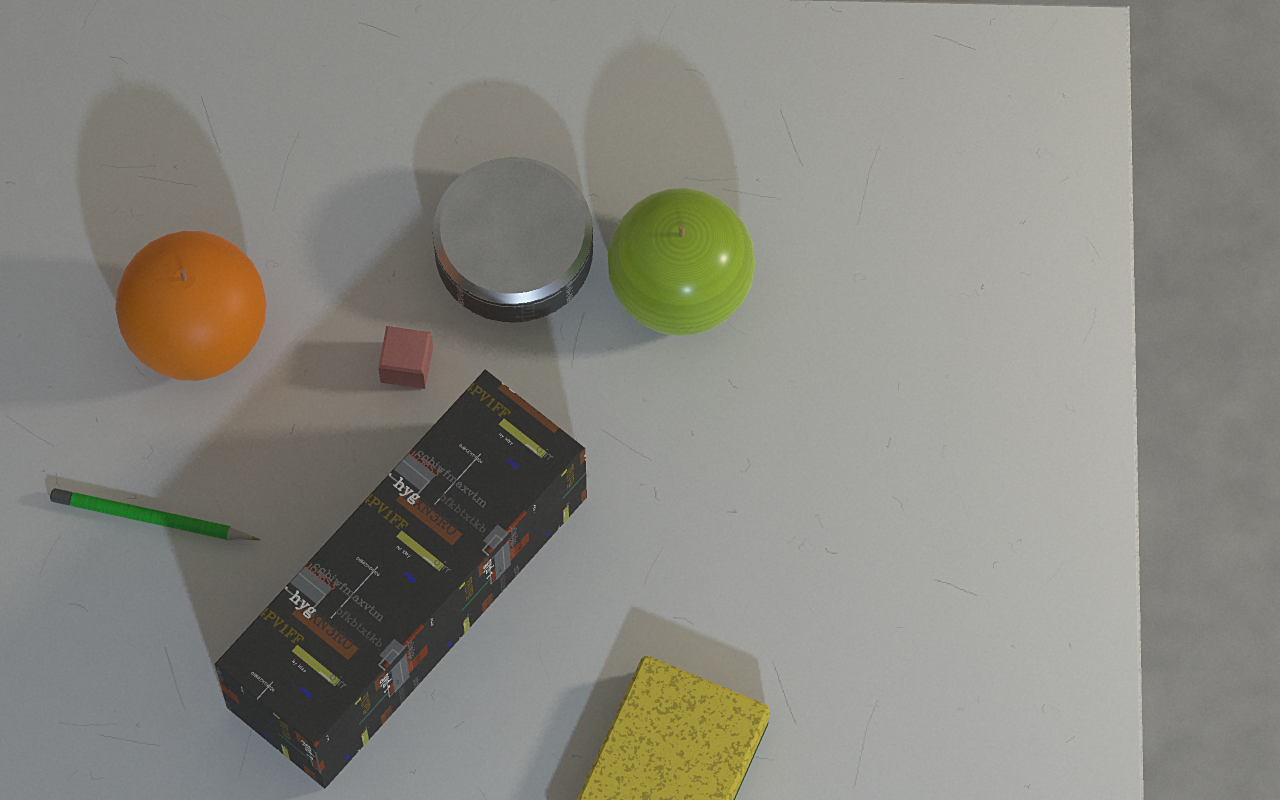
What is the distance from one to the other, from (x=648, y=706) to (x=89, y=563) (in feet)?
1.003

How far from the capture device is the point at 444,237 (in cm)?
236.0

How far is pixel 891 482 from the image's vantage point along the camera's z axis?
2347 millimetres

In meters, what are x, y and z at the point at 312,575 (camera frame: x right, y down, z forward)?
(-0.165, 0.089, 2.248)

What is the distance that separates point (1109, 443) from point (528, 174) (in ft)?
1.115

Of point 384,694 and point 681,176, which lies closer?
point 384,694

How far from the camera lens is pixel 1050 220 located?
7.879 feet

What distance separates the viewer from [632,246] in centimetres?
232.6

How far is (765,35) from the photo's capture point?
244.2 cm

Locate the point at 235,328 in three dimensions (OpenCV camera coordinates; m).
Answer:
(-0.211, -0.037, 2.317)

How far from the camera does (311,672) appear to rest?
2229 millimetres

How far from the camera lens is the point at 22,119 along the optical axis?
2.423 meters

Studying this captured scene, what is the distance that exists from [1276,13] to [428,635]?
1233mm

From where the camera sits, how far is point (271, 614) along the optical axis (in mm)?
2241

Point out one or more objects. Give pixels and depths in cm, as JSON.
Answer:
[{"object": "block", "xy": [405, 357], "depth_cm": 234.6}, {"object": "box", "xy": [403, 578], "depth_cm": 224.8}]

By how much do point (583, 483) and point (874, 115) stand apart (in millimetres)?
275
